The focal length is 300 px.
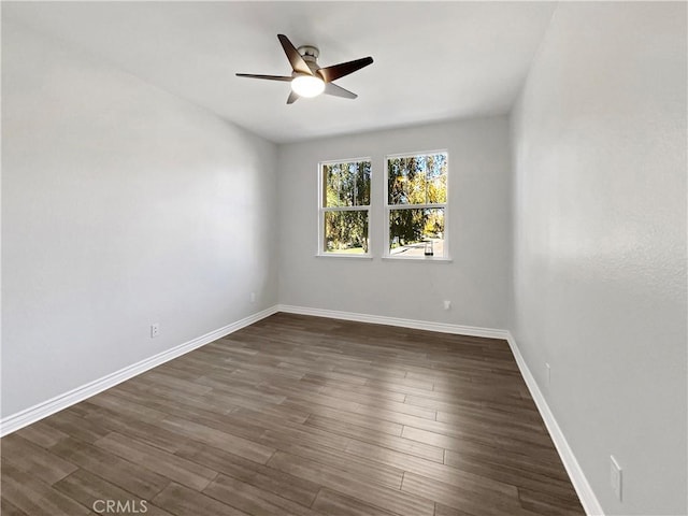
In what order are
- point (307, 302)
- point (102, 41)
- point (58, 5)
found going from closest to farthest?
point (58, 5) < point (102, 41) < point (307, 302)

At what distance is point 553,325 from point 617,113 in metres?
1.27

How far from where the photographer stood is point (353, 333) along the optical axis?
3.84 metres

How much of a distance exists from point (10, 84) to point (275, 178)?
119 inches

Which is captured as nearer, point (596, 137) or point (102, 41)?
point (596, 137)

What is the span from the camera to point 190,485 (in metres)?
1.53

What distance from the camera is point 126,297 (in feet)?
8.76

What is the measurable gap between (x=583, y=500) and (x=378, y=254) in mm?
3154

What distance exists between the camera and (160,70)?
101 inches

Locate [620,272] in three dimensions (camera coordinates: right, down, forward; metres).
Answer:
(1.02, 0.05, 1.10)

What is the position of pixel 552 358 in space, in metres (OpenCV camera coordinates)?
(1.34, 0.65, 1.91)

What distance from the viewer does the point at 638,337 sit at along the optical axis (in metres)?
1.00

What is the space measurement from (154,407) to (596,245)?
115 inches

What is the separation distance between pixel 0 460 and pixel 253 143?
3.81m

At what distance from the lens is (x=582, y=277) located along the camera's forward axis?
56.9 inches

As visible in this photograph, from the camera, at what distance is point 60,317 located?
7.30ft

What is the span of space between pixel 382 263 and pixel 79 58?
3612 millimetres

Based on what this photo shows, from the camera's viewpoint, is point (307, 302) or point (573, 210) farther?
point (307, 302)

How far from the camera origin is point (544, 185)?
2.08 m

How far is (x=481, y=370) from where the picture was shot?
9.16 feet

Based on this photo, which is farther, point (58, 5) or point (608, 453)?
point (58, 5)

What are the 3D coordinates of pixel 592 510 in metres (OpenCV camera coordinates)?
(1.09, 1.10, 1.30)

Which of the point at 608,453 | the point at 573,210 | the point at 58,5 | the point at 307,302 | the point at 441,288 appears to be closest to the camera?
the point at 608,453
